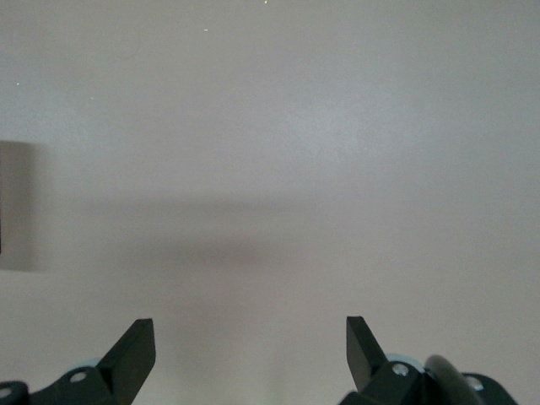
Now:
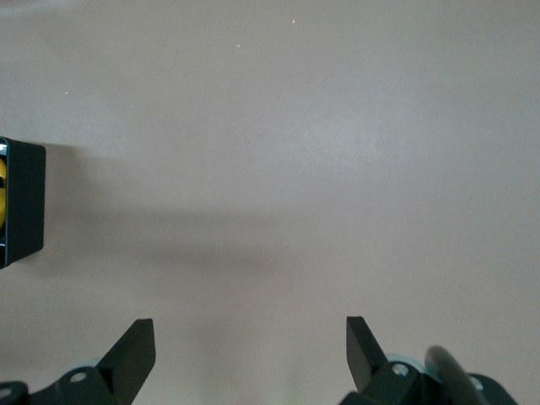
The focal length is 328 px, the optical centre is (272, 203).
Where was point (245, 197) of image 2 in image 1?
[218, 195]
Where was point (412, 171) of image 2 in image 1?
[396, 164]
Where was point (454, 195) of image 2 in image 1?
[441, 189]
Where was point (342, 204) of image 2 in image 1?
[322, 201]
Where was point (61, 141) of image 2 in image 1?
[15, 137]
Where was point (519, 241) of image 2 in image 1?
[508, 237]
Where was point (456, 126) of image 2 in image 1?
[443, 116]
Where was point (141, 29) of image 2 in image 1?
[98, 12]
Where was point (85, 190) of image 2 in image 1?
[45, 190]
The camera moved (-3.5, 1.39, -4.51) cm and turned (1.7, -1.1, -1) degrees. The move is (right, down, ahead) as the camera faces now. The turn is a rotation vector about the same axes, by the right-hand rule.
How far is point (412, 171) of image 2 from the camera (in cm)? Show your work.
Match in image 1: (396, 164)
Lens distortion: small
Without the rotation = (396, 164) rotated by (-1.7, 1.1, 1) degrees = (403, 176)
Disparity in x = 403 - 412 = -9 px, too small to triangulate
Depth: about 64.0 cm
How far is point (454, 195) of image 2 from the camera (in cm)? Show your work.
Match in image 1: (441, 189)
Lens distortion: small
Without the rotation = (441, 189) rotated by (-1.7, 1.1, 1) degrees = (449, 202)
Disparity in y = 202 - 195 = 7 px, too small to triangulate
Depth: about 63.9 cm
